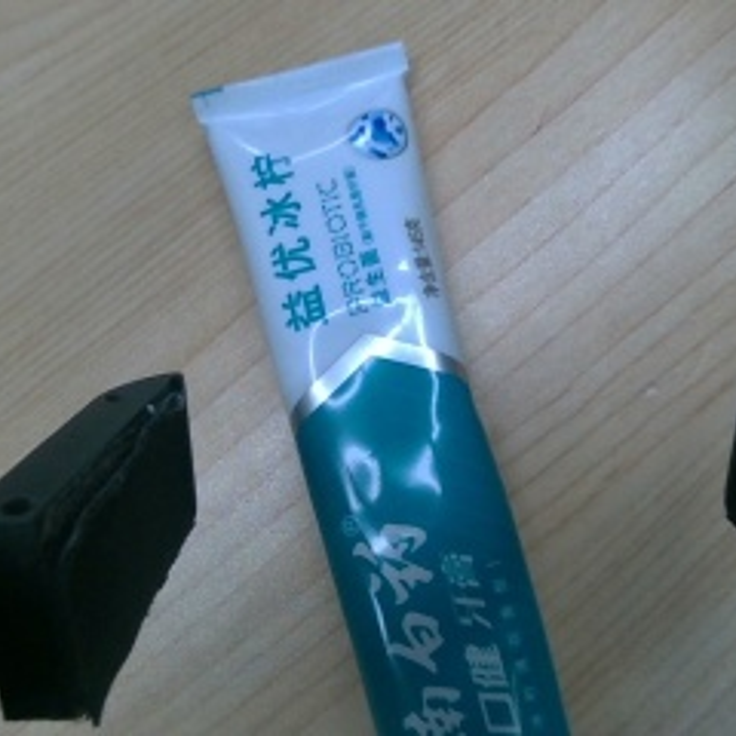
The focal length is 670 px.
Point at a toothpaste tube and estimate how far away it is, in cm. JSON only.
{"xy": [311, 130], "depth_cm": 13.5}
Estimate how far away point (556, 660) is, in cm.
12.8
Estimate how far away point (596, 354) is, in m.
0.135
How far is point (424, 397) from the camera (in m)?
0.119
